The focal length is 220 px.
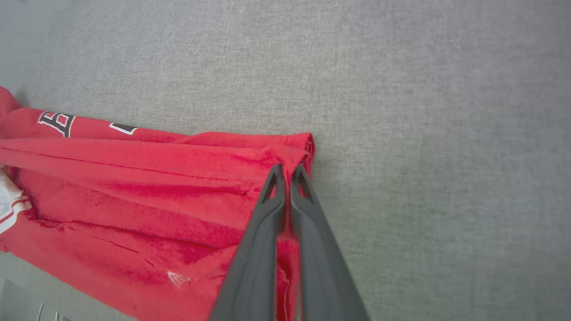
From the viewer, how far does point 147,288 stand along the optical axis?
152 millimetres

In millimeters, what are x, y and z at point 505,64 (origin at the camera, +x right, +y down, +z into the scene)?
(129, -54, 121)

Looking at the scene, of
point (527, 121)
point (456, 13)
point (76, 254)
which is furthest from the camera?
point (76, 254)

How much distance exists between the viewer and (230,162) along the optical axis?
5.74 inches

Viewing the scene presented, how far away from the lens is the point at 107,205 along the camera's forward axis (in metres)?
0.180

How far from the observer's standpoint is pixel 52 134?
21.2cm

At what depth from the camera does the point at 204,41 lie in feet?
0.613

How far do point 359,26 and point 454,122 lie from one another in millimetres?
89

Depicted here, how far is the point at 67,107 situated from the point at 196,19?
174 mm

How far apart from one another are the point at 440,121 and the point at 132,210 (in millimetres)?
226

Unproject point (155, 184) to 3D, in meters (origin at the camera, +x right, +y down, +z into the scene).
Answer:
(-0.094, 0.019, 0.159)

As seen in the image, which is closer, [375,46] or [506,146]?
[506,146]

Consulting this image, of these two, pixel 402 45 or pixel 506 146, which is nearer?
pixel 506 146

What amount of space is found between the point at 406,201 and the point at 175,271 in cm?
15.5

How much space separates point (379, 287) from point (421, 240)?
3.5 cm

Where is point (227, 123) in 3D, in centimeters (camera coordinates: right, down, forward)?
(-4.2, -2.6, 16.1)

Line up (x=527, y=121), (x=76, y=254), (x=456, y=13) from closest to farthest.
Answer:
(x=527, y=121) < (x=456, y=13) < (x=76, y=254)

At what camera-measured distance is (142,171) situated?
0.165 metres

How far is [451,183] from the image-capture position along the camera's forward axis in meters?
0.117

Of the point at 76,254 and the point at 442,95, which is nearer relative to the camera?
the point at 442,95

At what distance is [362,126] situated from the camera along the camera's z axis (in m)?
0.135

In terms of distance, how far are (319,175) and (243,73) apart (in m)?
0.097

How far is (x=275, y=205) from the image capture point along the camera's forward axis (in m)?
0.080
